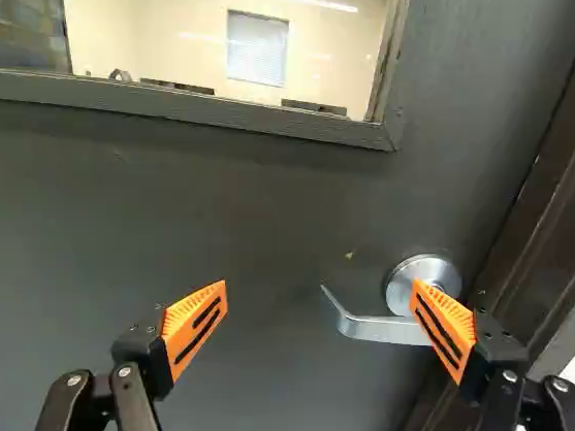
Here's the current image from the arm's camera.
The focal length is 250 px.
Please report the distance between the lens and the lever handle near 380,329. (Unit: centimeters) 21 centimeters.
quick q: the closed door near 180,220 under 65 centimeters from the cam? Yes.
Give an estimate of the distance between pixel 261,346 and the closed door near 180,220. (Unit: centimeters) 19 centimeters.
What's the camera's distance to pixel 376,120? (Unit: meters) 0.21 meters.
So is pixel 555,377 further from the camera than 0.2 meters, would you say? No.
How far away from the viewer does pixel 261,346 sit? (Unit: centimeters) 32 centimeters.
